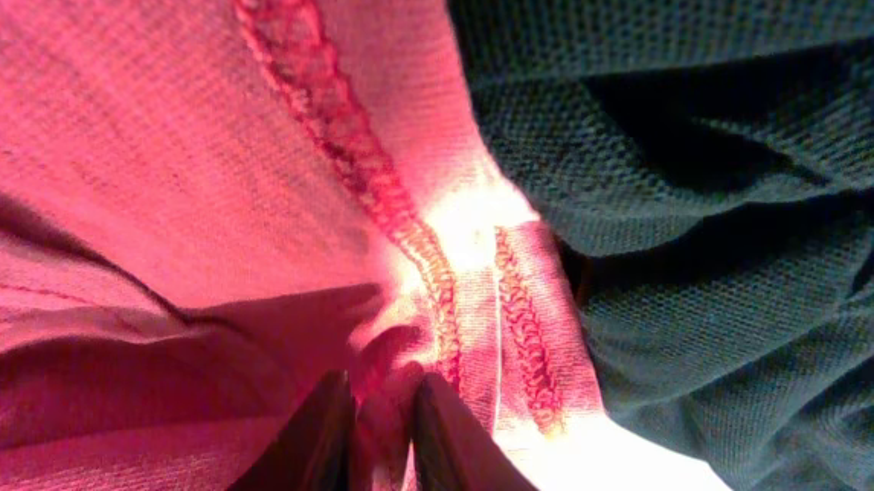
Aiming the tool tip at the fabric at (668, 58) without moving forward requires 24 mm to the right and 66 mm up.
